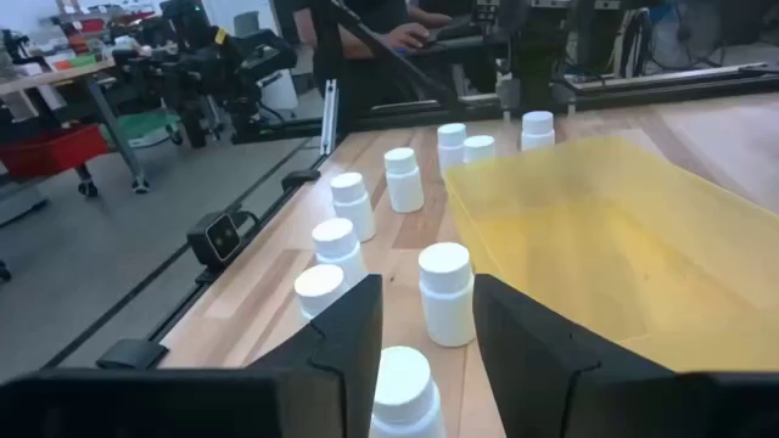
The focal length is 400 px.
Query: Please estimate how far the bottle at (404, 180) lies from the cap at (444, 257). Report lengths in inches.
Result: 7.8in
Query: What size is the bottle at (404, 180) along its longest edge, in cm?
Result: 7.6cm
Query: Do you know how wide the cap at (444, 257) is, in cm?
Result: 3.4cm
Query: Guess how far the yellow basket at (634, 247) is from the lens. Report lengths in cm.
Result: 35.1cm
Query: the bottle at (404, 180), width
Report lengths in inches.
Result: 1.5in
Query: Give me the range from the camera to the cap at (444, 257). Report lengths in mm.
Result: 274mm
